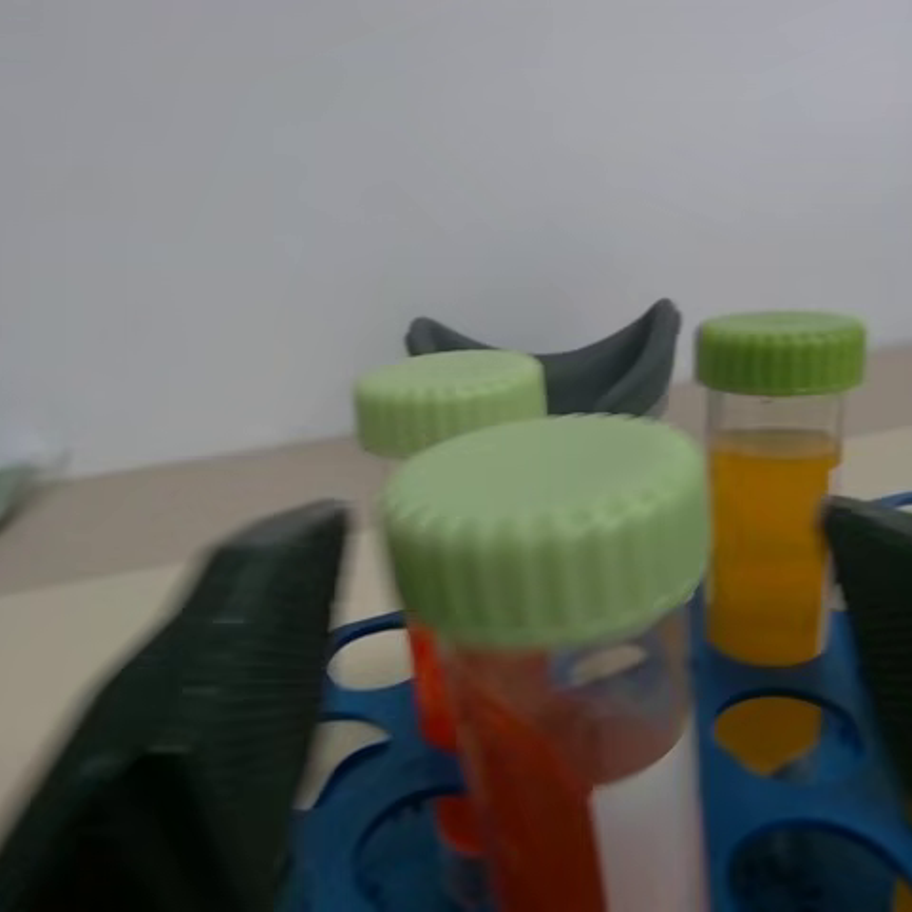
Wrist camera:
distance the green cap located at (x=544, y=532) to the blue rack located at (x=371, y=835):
92mm
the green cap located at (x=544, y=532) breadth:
32mm
